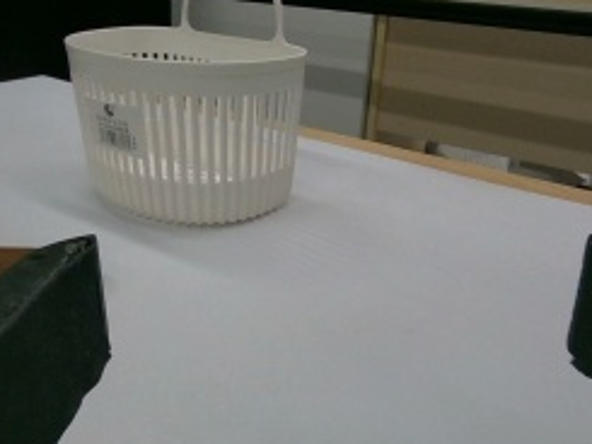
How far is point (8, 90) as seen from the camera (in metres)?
0.602

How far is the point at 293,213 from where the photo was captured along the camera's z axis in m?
0.355

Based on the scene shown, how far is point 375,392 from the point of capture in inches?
8.25

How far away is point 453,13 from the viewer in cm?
107.4

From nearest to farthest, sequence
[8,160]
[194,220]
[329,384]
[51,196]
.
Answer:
1. [329,384]
2. [194,220]
3. [51,196]
4. [8,160]

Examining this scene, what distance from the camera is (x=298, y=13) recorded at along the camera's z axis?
1.532 m

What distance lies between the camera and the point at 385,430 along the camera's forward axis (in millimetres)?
192

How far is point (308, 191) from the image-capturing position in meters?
0.390

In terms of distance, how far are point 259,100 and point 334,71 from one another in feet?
4.272

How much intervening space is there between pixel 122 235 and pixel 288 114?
0.411ft

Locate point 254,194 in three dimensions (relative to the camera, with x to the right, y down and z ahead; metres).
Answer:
(-0.026, -0.017, 0.329)

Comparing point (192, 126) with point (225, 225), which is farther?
point (225, 225)

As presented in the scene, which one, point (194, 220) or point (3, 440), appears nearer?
point (3, 440)

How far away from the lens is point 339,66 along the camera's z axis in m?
1.533

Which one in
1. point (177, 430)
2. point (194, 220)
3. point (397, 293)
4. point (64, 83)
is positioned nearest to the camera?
point (177, 430)

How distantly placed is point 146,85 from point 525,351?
233mm

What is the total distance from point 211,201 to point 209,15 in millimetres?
1539

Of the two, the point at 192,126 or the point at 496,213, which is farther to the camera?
the point at 496,213

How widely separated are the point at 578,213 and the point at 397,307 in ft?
0.652

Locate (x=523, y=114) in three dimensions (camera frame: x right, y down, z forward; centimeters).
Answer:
(58.5, -27.7, 135.6)

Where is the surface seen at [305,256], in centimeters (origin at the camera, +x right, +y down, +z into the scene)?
(0.5, 2.0, 30.4)

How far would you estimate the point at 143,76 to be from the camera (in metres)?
0.282

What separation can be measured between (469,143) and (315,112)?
47.3cm
